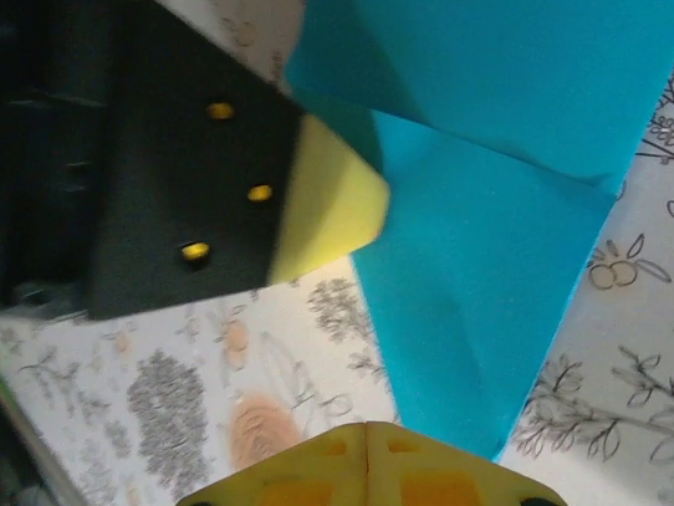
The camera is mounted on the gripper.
The actual distance between the point at [107, 296] and the point at [512, 168] is close to 87 millimetres.
The front-to-back separation from the point at [157, 182] back to the point at [465, 27] is 23 millimetres.
The depth at the point at [87, 10] is 84 millimetres.
Looking through the camera, the point at [107, 296] is about 91 millimetres away.
The distance from the camera to the point at [571, 190] comes out to 99 millimetres.
The z-distance from the camera to the point at [525, 185] is 105 millimetres.
As the crow flies, the point at [525, 185] to the point at [465, 27] is 40 millimetres.
